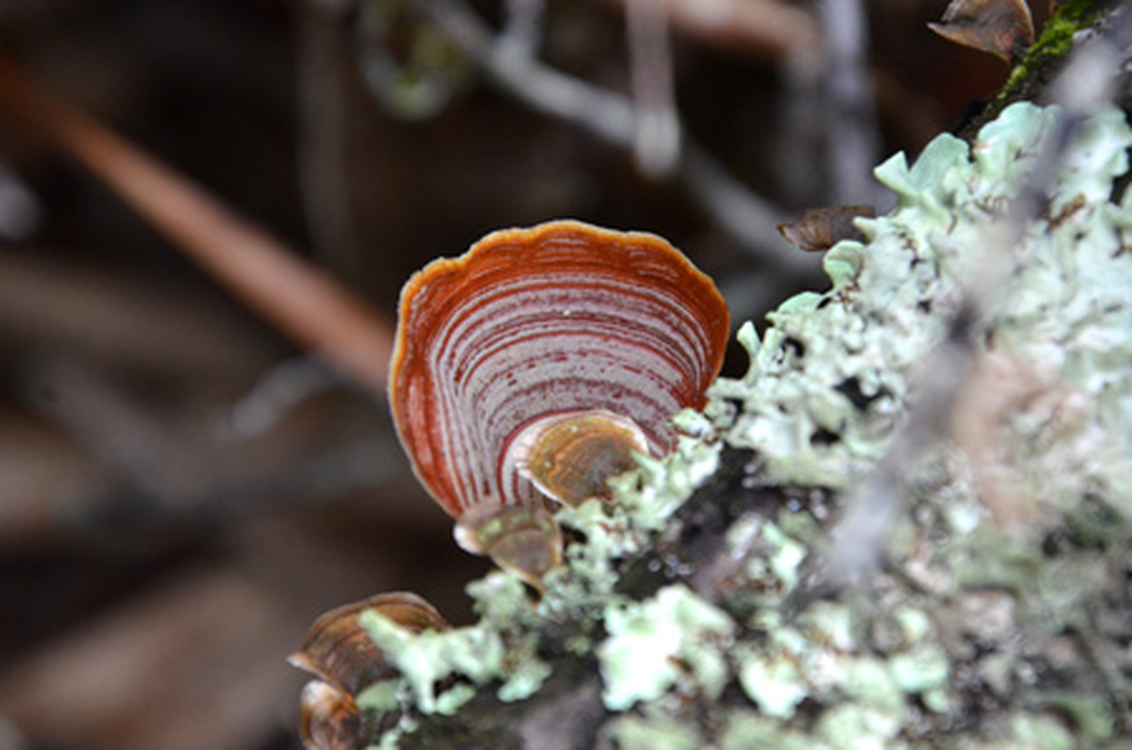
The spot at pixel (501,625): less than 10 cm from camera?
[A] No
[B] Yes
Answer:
A
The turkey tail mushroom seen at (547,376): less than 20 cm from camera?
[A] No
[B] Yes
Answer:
B
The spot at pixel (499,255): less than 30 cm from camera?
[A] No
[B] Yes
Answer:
B
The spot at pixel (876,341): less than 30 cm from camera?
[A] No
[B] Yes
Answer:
B
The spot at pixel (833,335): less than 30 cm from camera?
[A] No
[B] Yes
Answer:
B
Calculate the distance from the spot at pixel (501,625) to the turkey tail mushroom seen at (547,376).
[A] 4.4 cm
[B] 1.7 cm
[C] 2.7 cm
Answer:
C
